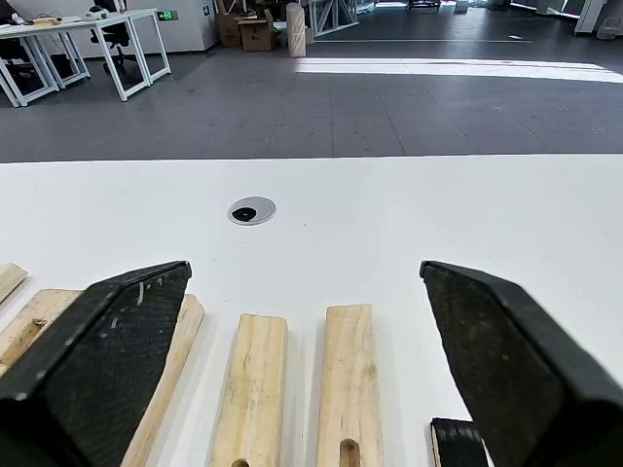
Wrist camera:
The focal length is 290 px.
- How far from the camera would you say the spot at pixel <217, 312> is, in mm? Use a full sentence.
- The spot at pixel <217, 312> appears at a camera distance of 255 mm.
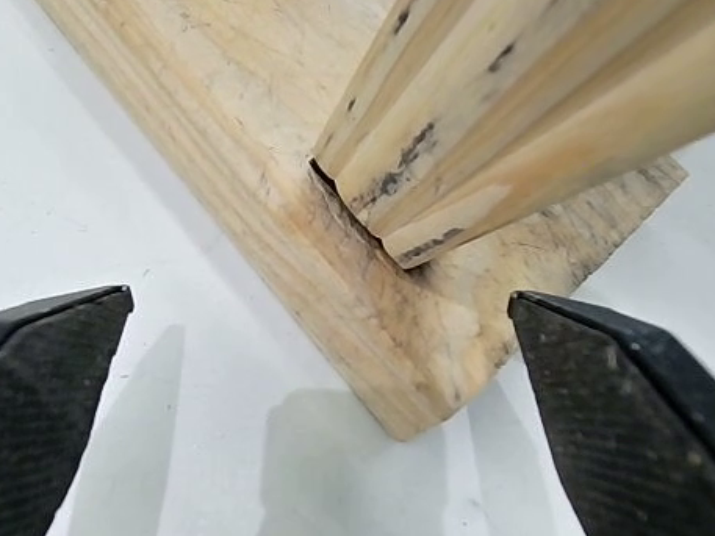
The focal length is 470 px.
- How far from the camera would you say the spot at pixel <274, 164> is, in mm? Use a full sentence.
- The spot at pixel <274, 164> appears at a camera distance of 120 mm.
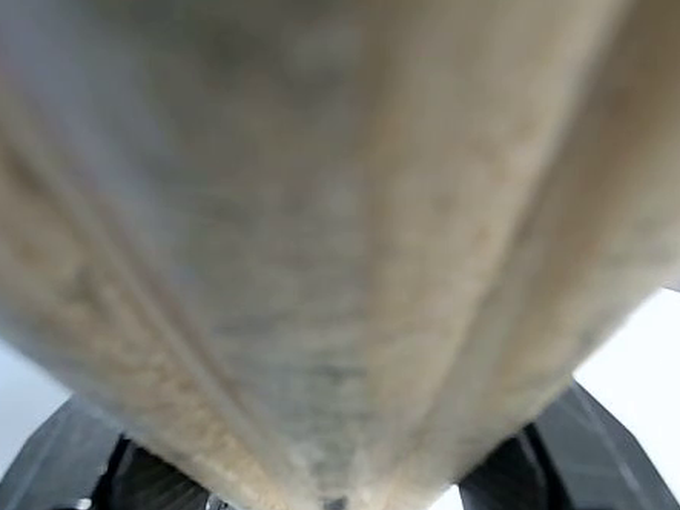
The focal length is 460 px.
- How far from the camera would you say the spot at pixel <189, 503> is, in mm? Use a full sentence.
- The spot at pixel <189, 503> appears at a camera distance of 73 mm.
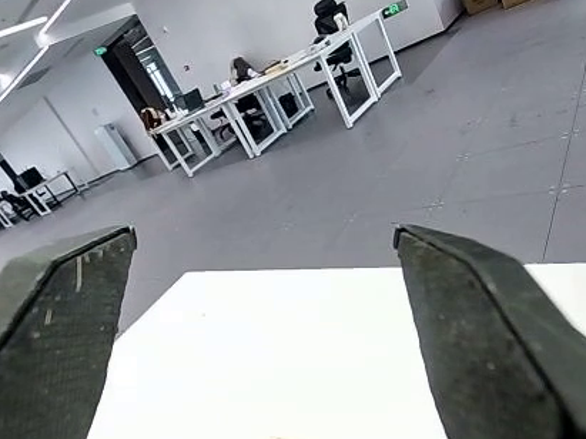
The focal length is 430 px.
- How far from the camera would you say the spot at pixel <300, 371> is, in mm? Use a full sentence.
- The spot at pixel <300, 371> appears at a camera distance of 436 mm.
